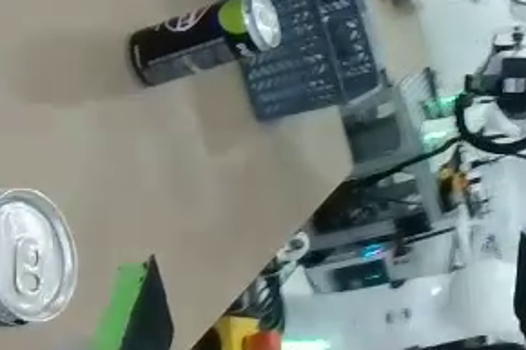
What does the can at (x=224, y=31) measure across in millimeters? 51 mm
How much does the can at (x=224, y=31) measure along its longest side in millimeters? 146 mm, roughly.
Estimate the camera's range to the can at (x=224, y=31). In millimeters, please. About 567 mm from the camera.
